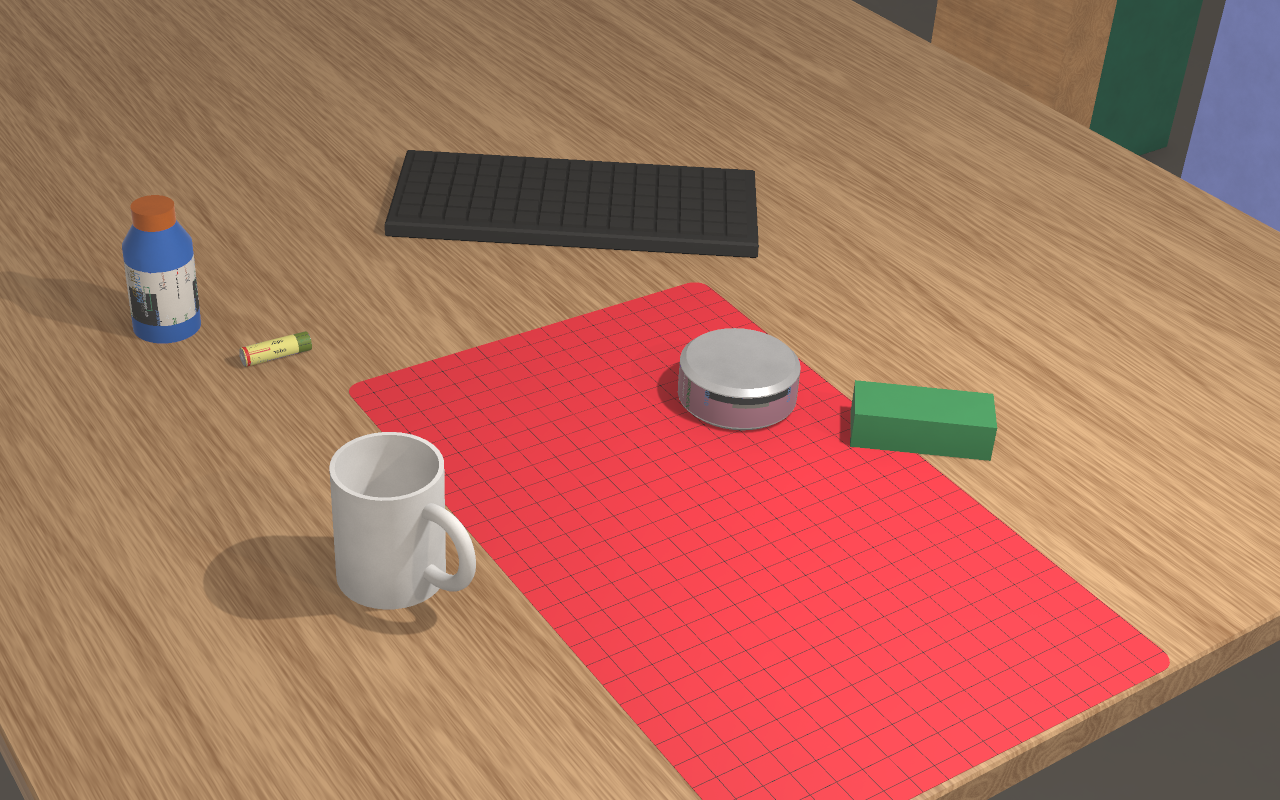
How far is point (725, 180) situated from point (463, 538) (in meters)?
0.580

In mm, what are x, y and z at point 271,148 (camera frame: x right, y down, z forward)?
(-322, -219, 1533)

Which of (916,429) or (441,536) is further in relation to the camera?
(916,429)

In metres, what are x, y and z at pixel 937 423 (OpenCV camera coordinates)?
(0.202, 0.016, 1.195)

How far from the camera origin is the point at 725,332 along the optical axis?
126.0 cm

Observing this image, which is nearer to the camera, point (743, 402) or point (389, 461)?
point (389, 461)

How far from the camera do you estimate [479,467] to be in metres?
1.173

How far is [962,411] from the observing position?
3.957 feet

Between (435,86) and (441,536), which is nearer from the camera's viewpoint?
(441,536)

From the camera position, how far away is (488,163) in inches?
58.81

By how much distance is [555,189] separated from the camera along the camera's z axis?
4.796 feet

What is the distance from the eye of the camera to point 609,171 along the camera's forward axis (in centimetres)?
149.3

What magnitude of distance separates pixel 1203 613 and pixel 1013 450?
0.186 meters

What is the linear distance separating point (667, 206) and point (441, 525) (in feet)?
1.672

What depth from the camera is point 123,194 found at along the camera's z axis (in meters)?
1.452

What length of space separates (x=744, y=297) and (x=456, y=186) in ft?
0.880

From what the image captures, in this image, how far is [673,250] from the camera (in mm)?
1415

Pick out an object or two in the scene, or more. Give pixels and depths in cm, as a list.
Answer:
- keyboard (575,204): 144.2 cm
- can (738,379): 121.2 cm
